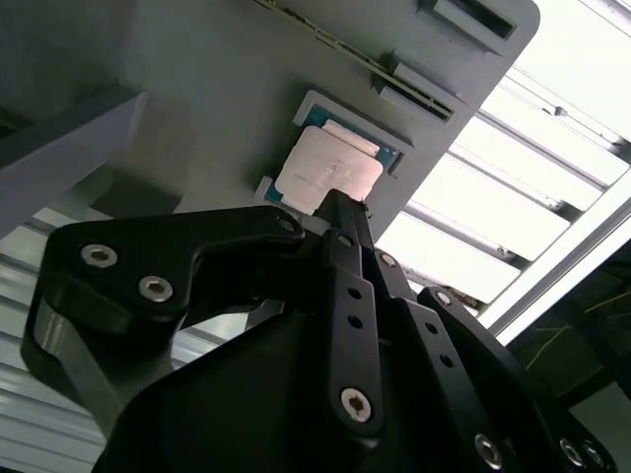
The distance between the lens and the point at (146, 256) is 7.8 cm.
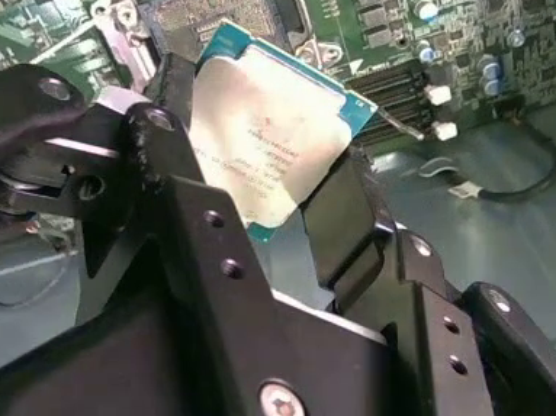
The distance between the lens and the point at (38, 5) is 24.8 cm.
